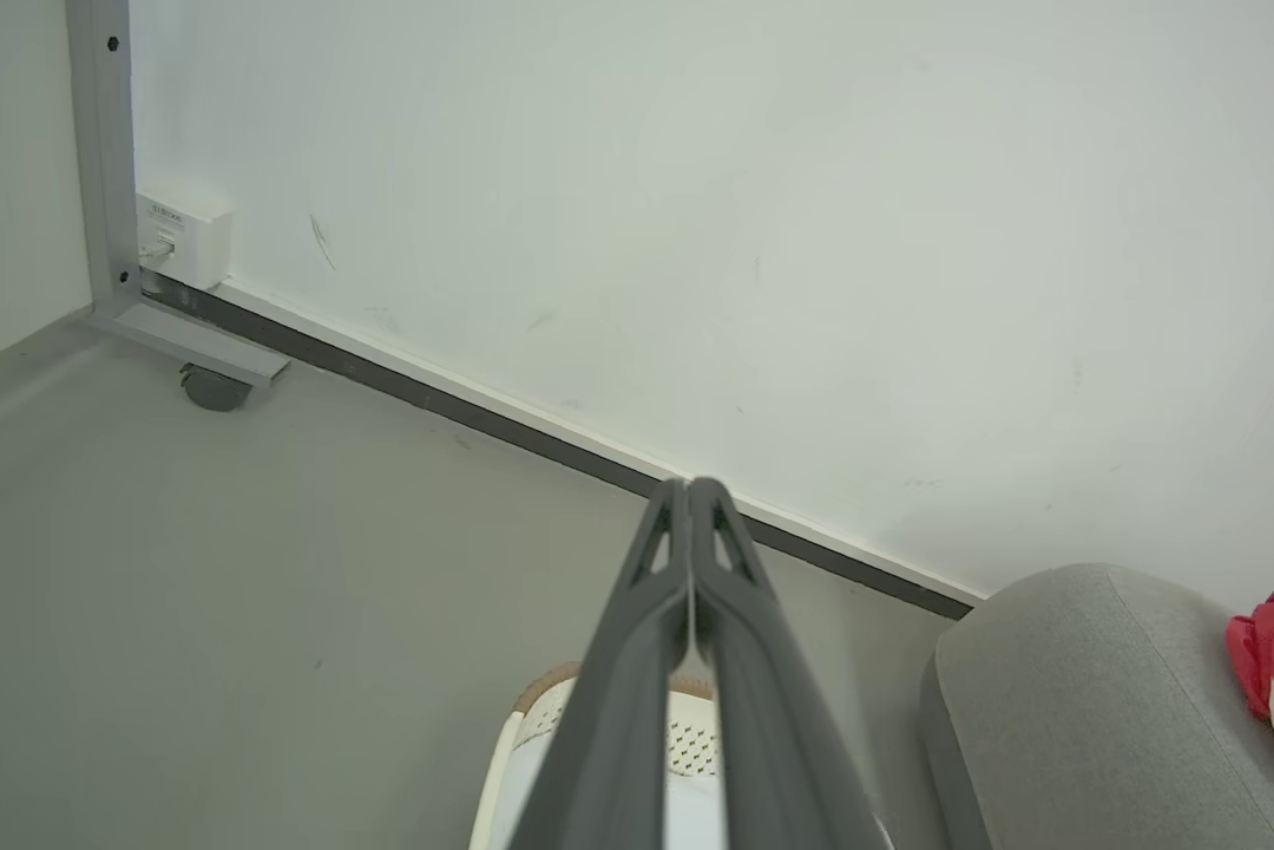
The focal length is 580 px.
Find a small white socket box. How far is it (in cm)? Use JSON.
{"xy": [183, 237], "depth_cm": 60.9}
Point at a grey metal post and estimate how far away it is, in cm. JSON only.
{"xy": [98, 152], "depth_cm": 46.9}
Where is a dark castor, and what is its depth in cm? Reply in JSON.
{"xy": [212, 386], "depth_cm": 60.4}
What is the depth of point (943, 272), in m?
0.645
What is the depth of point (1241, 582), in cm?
89.8
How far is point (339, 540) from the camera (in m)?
0.586
